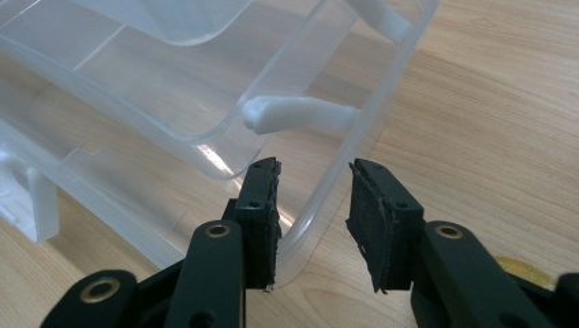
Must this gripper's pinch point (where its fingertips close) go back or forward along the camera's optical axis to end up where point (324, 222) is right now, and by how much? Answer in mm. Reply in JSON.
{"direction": "forward", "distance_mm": 88}

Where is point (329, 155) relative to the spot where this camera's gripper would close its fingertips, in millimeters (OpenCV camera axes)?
(22, -13, 111)

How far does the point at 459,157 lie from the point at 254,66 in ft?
0.604

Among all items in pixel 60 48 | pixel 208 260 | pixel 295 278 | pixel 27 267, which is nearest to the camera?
pixel 208 260

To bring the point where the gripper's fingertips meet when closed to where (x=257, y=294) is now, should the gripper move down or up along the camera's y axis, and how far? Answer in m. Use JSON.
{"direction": "down", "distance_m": 0.075}

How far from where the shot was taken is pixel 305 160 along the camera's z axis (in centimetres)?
22.4

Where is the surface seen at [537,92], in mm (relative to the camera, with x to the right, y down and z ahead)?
(194, -56, 231)

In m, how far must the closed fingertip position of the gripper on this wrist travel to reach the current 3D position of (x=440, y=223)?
0.050

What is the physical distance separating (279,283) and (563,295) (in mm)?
150

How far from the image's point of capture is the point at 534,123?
8.58 inches

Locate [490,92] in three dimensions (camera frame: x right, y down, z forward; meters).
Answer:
(0.161, -0.057, 0.235)

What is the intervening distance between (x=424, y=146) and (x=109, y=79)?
0.941 feet

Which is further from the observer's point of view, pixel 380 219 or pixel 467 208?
pixel 467 208

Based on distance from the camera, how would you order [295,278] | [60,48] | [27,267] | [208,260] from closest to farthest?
[208,260]
[295,278]
[27,267]
[60,48]

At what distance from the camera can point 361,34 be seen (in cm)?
27.9

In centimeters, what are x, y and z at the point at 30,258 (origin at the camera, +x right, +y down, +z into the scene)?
(-18.5, 6.8, 21.1)

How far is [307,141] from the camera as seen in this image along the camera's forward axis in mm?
231

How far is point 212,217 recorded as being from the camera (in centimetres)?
21.0

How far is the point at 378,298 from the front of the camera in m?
0.176

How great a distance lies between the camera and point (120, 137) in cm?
25.2

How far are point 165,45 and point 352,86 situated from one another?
19.0 centimetres

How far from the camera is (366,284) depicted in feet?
0.591

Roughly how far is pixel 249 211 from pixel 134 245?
0.167m

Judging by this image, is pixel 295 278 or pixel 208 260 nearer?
pixel 208 260

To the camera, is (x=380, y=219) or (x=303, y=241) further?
(x=303, y=241)

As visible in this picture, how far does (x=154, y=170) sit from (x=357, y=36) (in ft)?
0.708

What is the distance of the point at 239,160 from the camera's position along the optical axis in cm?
22.9
